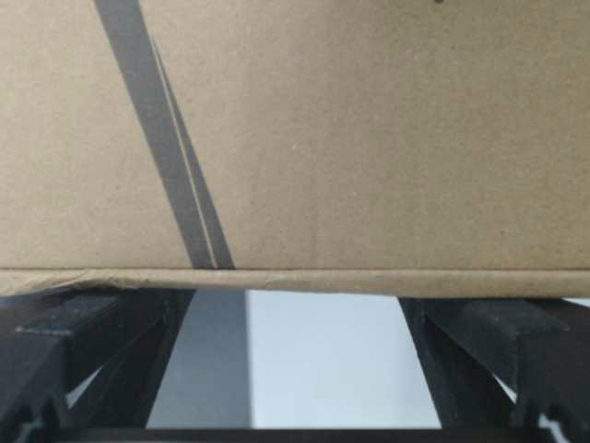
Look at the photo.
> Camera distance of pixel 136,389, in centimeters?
approximately 12.1 cm
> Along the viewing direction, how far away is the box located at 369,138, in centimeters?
approximately 9.0 cm
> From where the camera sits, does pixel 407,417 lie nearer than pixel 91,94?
no
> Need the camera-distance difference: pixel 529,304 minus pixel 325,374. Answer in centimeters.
approximately -22.1 cm
